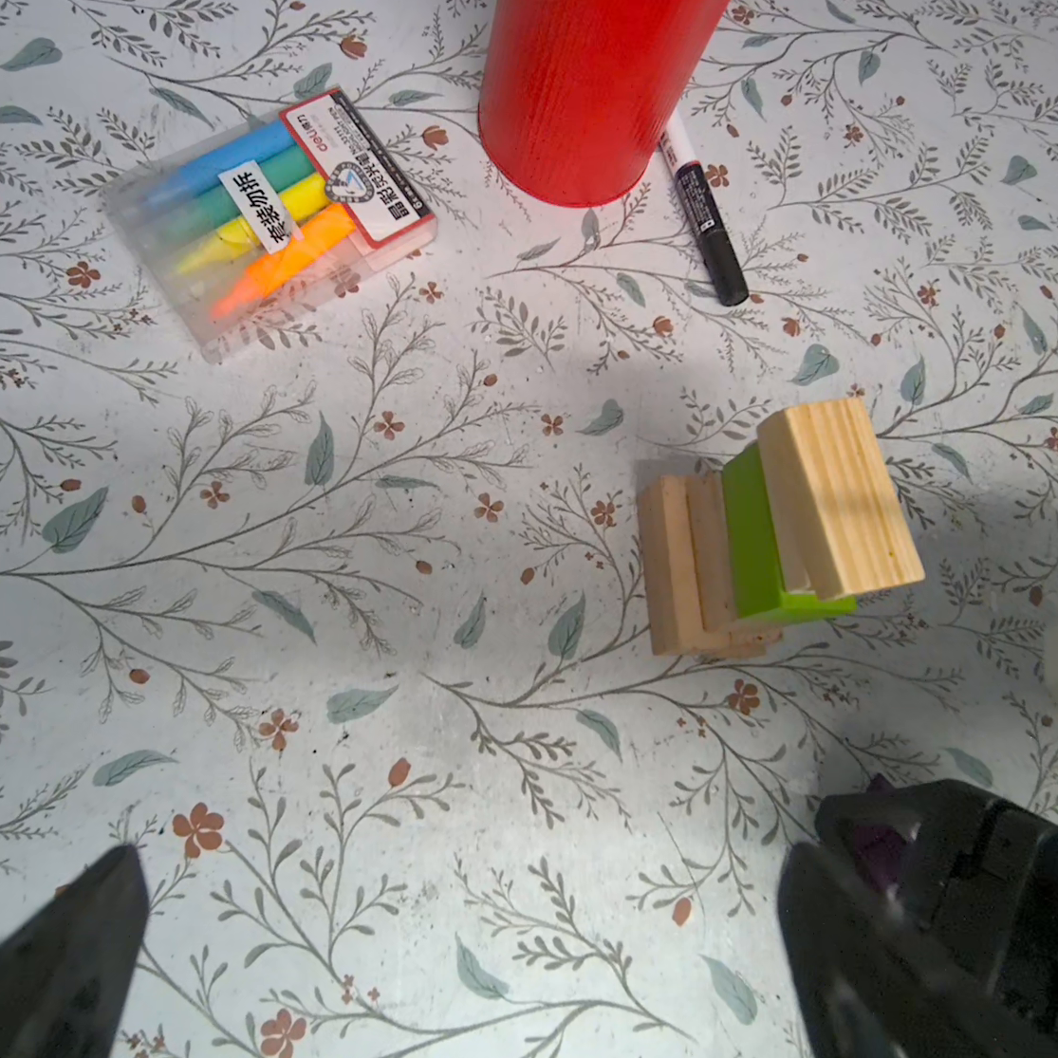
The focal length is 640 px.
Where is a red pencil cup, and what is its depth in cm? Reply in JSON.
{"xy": [608, 16], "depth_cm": 27.6}
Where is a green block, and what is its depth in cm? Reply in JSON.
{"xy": [760, 602], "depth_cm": 23.7}
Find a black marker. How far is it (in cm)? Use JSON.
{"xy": [691, 182], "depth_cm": 36.9}
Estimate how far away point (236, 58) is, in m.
0.368
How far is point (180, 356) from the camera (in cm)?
31.5
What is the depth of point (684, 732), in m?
0.296
